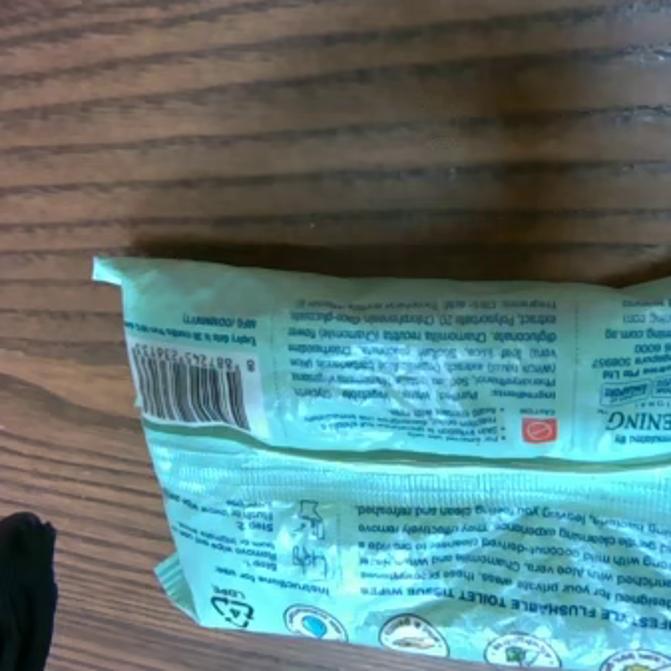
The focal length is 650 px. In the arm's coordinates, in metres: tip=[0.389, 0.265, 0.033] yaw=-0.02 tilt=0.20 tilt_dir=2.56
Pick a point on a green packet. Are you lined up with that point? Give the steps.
Green packet: at (460, 454)
Going straight down, the gripper lands at: (408, 497)
Gap right in the image ≈ 0.008 m
Gap up in the image ≈ 0.008 m
Image right, in the arm's axes = (cos(yaw), sin(yaw)) = (cos(-0.02), sin(-0.02)) = (1.000, -0.020)
Image up, in the arm's axes = (-sin(yaw), cos(yaw)) = (0.020, 1.000)
Move = gap right × image right + gap up × image up = 0.008 × (1.000, -0.020) + 0.008 × (0.020, 1.000) = (0.008, 0.008) m
Target = tip + move = (0.389, 0.265) + (0.008, 0.008) = (0.397, 0.273) m
Length of the move = √(0.008² + 0.008²) = 0.011 m
Lined up (within 0.02 m)? 0.011 < 0.02, so yes
